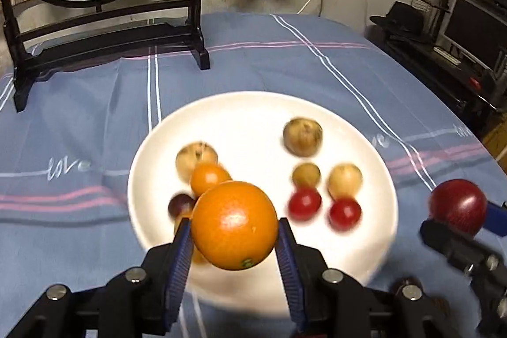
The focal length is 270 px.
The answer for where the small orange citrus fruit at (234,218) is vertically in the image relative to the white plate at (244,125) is down.
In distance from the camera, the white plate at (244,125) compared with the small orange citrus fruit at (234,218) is farther.
